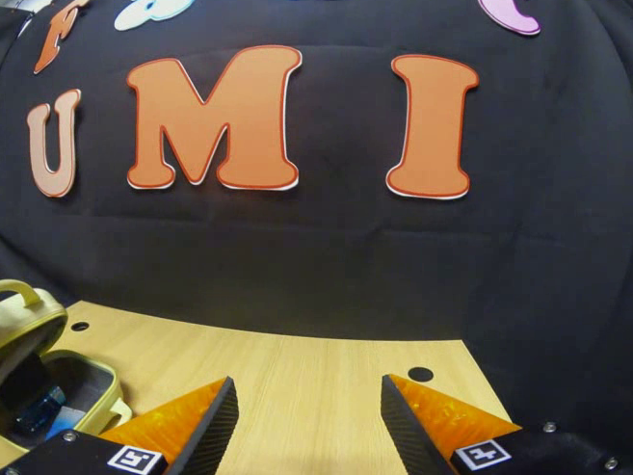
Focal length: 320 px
I'd like to know how much farther the point at column 376, row 155 is than the table near column 299, row 433 from where the camera is. Answer in meters. Digits only.
Answer:
0.112
